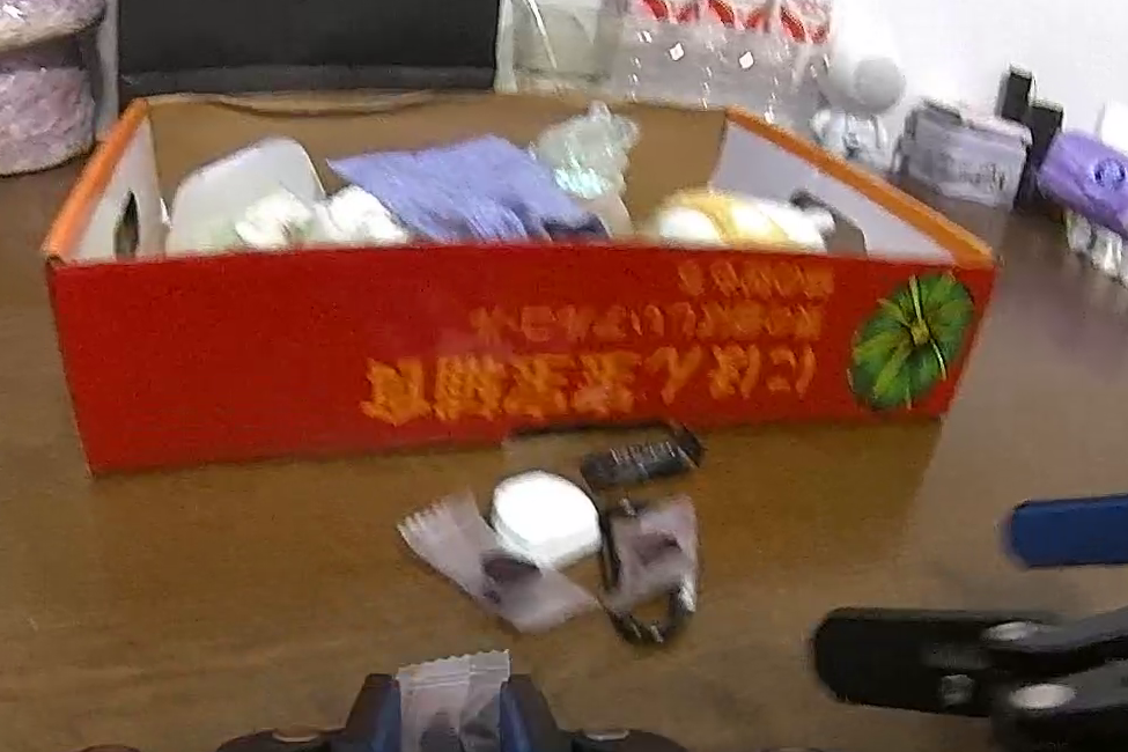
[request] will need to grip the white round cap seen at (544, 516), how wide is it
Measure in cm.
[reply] 3.0 cm.
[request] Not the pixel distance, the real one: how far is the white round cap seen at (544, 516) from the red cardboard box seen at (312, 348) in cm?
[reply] 8.0 cm.
